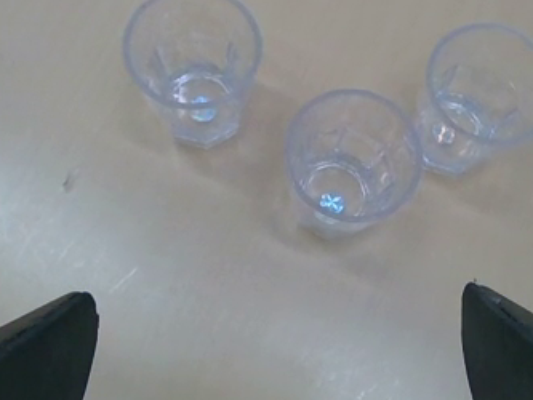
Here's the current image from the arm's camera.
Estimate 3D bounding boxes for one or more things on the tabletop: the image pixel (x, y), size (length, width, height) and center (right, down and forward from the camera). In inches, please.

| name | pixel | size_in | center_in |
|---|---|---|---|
| clear plastic cup | [354, 159] | [2.7, 2.6, 2.3] | [1.6, -0.6, 12.7] |

